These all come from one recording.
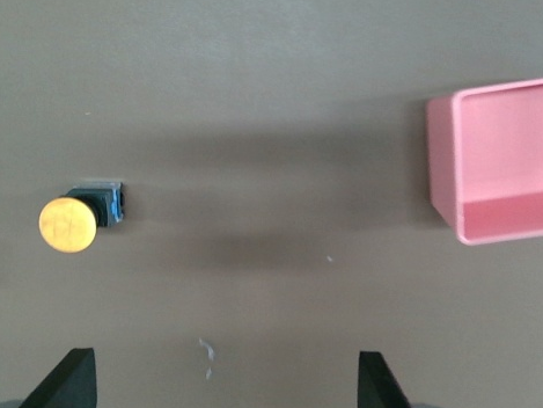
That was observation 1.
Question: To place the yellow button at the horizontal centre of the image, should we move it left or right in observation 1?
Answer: right

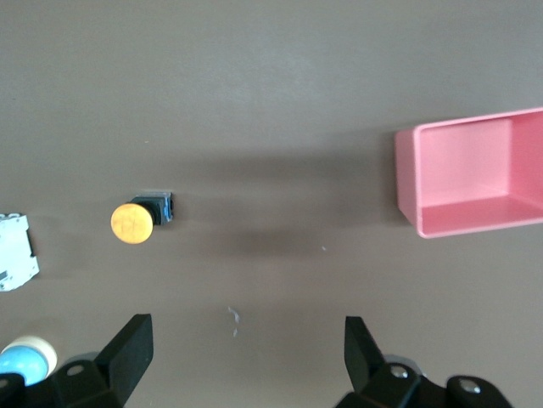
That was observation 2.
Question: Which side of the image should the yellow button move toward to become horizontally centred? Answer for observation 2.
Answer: right

